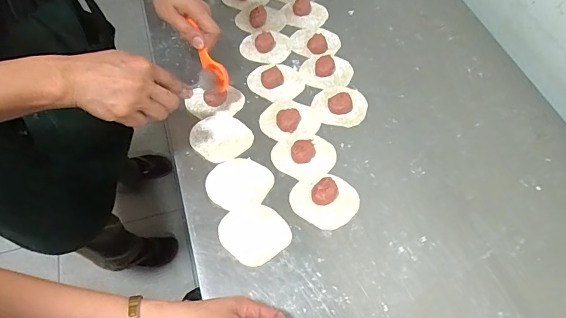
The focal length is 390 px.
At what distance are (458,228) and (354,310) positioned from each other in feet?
0.599

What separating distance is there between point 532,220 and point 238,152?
16.20 inches

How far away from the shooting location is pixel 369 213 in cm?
52.3

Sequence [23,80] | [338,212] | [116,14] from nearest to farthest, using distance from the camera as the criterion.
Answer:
1. [23,80]
2. [338,212]
3. [116,14]

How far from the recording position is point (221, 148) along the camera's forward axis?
1.847ft

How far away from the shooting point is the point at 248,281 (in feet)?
1.538

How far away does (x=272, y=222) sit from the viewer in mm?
509

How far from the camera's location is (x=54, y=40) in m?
0.563

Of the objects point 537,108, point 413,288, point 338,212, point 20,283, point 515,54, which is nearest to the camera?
point 20,283

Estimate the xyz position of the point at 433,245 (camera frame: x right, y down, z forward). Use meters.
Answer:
(0.192, 0.110, 0.505)

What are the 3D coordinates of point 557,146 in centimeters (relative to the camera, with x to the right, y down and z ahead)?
(41.7, -2.0, 59.9)

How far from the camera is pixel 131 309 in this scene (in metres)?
0.347

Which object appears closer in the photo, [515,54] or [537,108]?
[537,108]

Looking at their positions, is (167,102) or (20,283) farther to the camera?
(167,102)

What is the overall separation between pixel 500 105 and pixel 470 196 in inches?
7.31

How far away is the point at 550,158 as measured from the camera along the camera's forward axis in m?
0.585

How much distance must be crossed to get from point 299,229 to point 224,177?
0.123m

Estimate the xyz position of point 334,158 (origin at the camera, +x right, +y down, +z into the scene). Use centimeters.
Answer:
(7.3, -0.1, 56.5)

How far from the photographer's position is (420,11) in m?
0.747

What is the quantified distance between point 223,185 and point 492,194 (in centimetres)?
37.2

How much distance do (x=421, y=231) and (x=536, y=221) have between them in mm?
161

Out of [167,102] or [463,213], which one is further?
[463,213]

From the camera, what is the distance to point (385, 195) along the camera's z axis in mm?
539
